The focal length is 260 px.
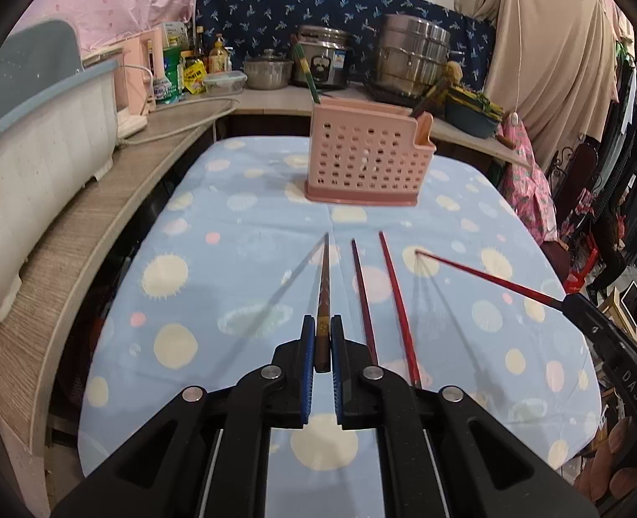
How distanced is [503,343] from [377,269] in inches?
7.32

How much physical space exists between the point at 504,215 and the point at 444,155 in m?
0.480

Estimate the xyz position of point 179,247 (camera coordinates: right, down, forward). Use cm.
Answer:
(-17.5, -1.4, 29.1)

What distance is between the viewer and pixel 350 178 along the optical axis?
1.151 ft

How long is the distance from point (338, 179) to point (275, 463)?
13.57 inches

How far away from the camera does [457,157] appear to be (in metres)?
0.799

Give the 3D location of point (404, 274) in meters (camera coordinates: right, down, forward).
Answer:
(0.103, 0.018, 0.296)

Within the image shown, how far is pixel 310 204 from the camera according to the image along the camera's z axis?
0.368m

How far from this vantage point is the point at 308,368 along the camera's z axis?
0.085m

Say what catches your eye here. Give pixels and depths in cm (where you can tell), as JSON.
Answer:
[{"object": "brown chopstick", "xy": [323, 284]}, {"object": "dark red chopstick", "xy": [362, 295], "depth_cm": 27.0}, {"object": "white tub", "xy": [41, 151]}, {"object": "light blue planet-print cloth", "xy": [221, 252], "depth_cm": 29.3}, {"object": "wooden counter", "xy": [71, 218]}, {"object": "pink perforated utensil holder", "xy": [365, 163], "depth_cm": 33.3}]

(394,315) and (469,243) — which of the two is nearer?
(394,315)

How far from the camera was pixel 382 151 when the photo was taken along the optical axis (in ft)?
1.058

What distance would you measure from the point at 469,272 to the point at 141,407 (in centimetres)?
41.2

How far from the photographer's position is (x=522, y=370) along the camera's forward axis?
21.0cm

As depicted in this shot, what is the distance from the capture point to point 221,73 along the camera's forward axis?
27.78 inches

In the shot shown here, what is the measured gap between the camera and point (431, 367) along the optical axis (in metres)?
0.220

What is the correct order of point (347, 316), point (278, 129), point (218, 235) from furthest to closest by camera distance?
point (278, 129) → point (218, 235) → point (347, 316)

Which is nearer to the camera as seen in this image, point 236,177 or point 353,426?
point 353,426
